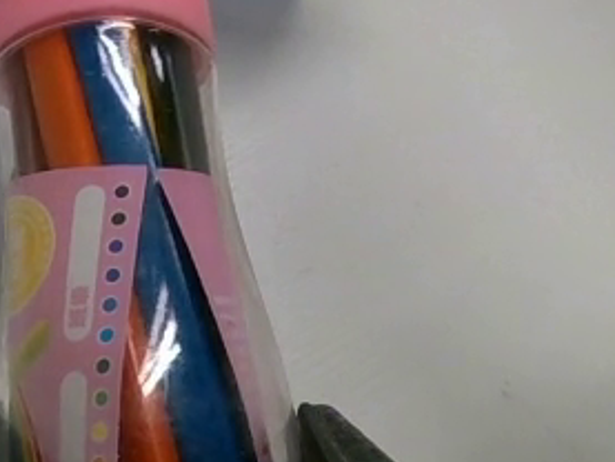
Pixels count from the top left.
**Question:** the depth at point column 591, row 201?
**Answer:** 46.8 centimetres

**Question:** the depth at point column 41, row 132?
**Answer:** 13.4 centimetres

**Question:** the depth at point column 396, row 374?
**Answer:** 38.7 centimetres

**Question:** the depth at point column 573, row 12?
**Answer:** 51.2 centimetres

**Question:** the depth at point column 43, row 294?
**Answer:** 12.5 centimetres

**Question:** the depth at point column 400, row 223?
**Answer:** 41.6 centimetres

